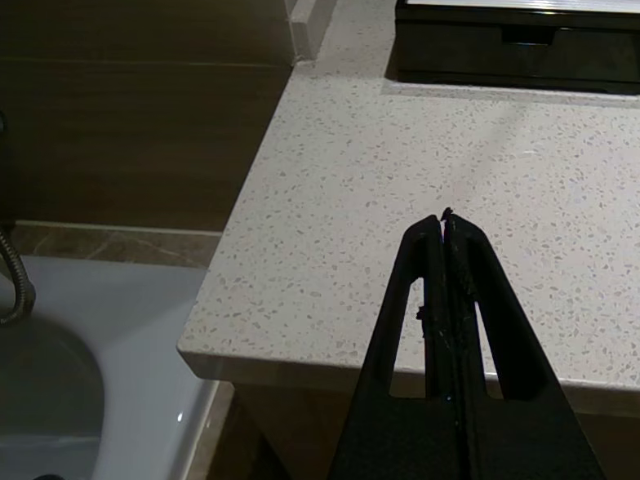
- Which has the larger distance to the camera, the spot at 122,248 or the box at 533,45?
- The spot at 122,248, I'd say.
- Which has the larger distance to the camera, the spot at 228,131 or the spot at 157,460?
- The spot at 228,131, I'd say.
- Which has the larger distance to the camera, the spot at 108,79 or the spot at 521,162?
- The spot at 108,79, I'd say.
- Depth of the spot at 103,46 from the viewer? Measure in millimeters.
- The spot at 103,46 sits about 548 millimeters away.
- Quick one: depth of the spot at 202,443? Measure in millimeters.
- 524 millimeters from the camera.
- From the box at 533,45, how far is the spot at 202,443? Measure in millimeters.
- Best guess: 471 millimeters.
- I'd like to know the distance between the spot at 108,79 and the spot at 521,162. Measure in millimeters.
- About 425 millimeters apart.
